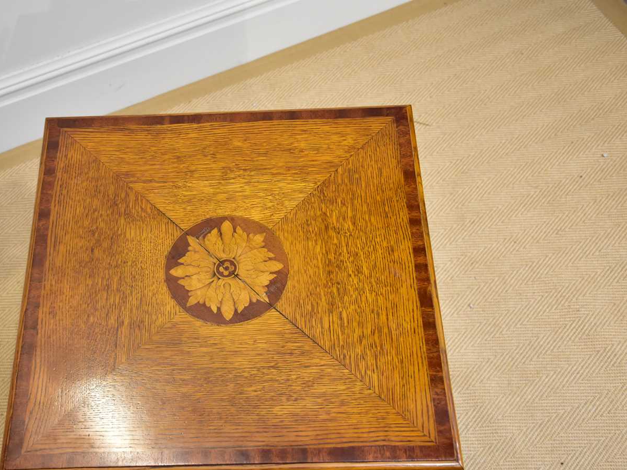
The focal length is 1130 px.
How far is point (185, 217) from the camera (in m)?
1.36
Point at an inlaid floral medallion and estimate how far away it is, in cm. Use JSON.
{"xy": [226, 270], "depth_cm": 131.8}
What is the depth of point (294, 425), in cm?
122.9
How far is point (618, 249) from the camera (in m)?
1.69
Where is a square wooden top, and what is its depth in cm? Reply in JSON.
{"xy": [229, 302], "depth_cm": 130.1}
